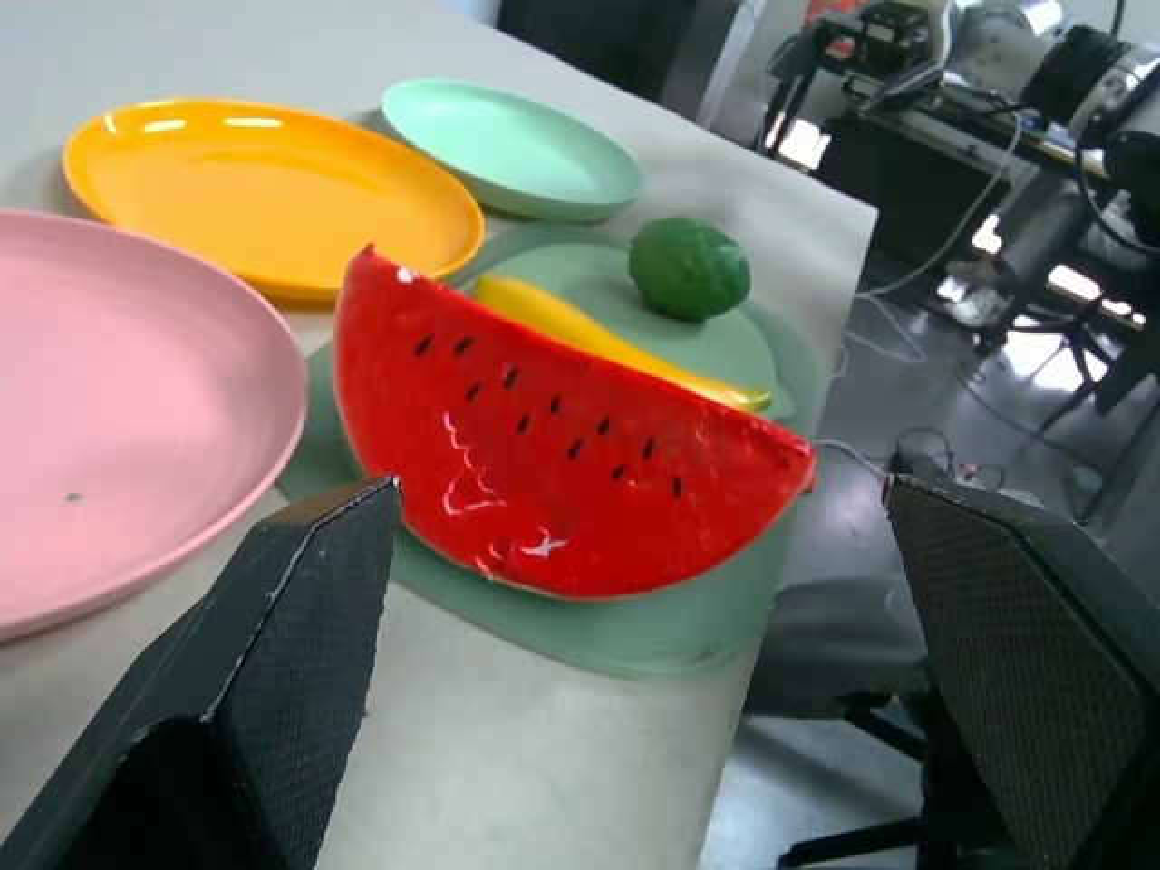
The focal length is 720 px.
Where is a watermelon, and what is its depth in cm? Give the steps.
Location: (562, 472)
Edges: (336, 372), (740, 548)
Apparent size = sqrt((740 - 336)^2 + (548 - 372)^2) = 441 px
Real size: about 13.2 cm
Depth = focal length * real size / apparent size = 720 * 13.2 / 441 = 21.6 cm
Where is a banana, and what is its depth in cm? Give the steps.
Location: (526, 303)
Edges: (476, 281), (758, 409)
Apparent size = sqrt((758 - 476)^2 + (409 - 281)^2) = 310 px
Real size: about 14.3 cm
Depth = focal length * real size / apparent size = 720 * 14.3 / 310 = 33.2 cm
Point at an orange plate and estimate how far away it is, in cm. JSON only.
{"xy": [191, 154], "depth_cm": 37.0}
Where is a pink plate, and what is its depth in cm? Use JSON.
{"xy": [154, 376], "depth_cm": 24.6}
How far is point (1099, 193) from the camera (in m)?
0.504
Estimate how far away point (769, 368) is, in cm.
39.2
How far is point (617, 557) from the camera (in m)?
0.210
